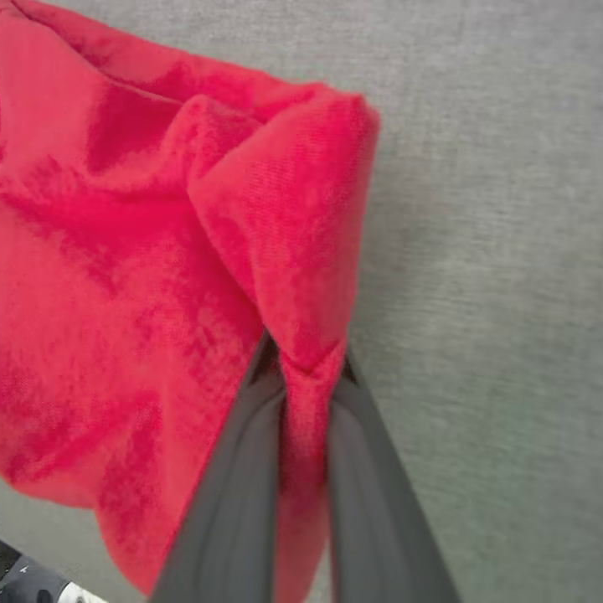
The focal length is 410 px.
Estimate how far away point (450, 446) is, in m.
0.127
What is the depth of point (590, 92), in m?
0.123
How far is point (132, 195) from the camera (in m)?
0.161
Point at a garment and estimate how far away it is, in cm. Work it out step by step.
Position in the image: (67, 273)
Edges: (27, 493), (157, 45)
Size in pixels = √((157 − 27)² + (493 − 45)²) = 466 px
Physical size ≈ 19.6 cm
Depth = focal length × physical size ÷ size in pixels = 410 × 19.6 ÷ 466 = 17.2 cm
